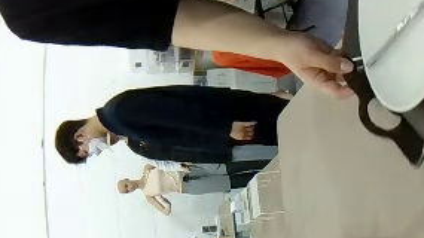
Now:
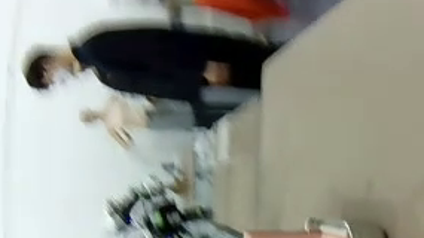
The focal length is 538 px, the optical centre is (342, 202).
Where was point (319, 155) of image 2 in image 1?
[331, 200]
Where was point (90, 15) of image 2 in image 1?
[116, 87]
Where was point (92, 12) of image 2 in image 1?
[118, 84]
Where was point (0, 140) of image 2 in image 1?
[40, 216]
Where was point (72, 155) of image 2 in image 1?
[112, 226]
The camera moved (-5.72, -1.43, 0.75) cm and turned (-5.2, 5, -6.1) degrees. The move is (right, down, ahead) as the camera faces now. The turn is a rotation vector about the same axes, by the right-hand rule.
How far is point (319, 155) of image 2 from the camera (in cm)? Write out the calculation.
Same point in image 1: (331, 200)
Lens distortion: small
Without the rotation = (331, 200) rotated by (5.2, -5, 6.1) degrees = (287, 147)
Parallax in x = 287 - 319 = -32 px
Pixels from centre = 287 - 342 = -55 px
Depth = (focal length × move right - pixels from centre × move ahead) / parallax = (538 × (-5.72) - (-55) × 0.75) / (-32) = (-3077.36 - (-41.25)) / (-32) = -3036.11 / (-32) = 94.9 cm
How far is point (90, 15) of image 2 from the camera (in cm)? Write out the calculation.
Same point in image 1: (116, 87)
Lens distortion: too large to triangulate
Estimated depth ≈ 396.6 cm
